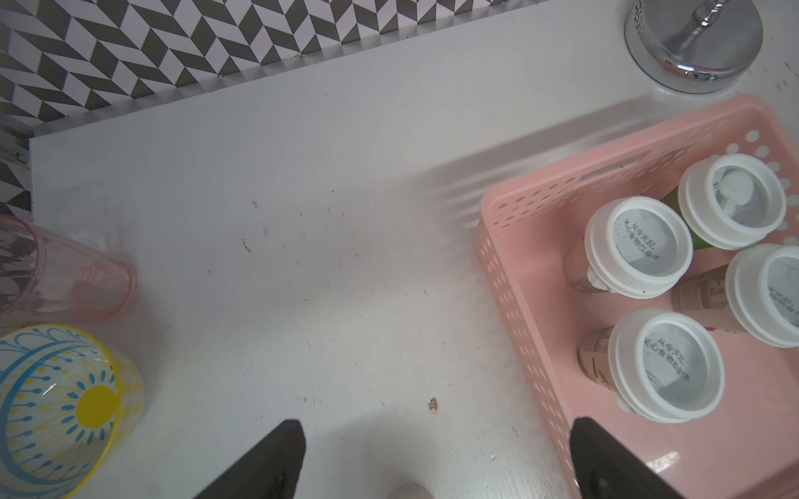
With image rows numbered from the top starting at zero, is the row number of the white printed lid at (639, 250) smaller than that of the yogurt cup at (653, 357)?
Yes.
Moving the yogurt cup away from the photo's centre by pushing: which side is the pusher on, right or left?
Left.
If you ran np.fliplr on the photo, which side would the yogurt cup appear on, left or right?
Left.
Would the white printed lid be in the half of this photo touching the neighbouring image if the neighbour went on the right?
Yes.
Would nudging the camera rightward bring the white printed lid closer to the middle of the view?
Yes.
